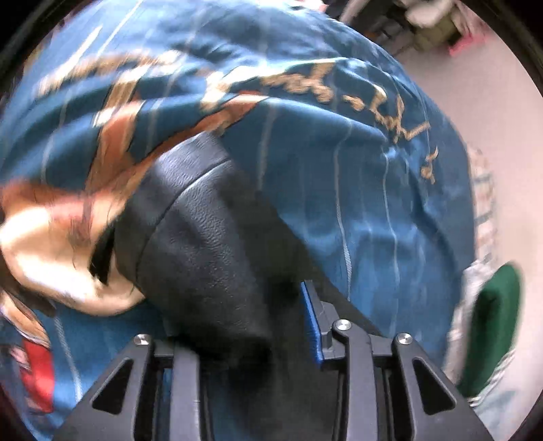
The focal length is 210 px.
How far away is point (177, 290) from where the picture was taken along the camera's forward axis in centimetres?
6.1

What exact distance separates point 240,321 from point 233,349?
15 mm

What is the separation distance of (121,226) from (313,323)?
0.083 meters

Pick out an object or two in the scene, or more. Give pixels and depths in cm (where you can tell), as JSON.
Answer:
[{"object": "pale floor", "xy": [475, 84]}, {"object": "bedspread", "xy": [339, 169]}, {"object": "jacket", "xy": [203, 244], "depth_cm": 6.1}]

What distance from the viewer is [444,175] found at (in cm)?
20.6

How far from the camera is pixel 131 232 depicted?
0.059 metres

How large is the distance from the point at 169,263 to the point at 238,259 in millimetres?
23

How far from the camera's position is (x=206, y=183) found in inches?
2.50

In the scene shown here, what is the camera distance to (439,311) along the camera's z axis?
16.0 cm

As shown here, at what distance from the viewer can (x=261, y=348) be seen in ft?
0.246

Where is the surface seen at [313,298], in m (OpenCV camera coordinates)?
(0.020, 0.032, 0.094)

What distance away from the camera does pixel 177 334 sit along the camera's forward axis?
7.1cm

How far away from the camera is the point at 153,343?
6.4 centimetres

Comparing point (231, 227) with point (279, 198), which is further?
point (279, 198)

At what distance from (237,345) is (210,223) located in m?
0.046

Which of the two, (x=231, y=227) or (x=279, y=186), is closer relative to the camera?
(x=231, y=227)

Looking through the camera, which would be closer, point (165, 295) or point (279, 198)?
point (165, 295)

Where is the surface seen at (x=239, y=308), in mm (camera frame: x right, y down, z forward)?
(-11, 27, 67)
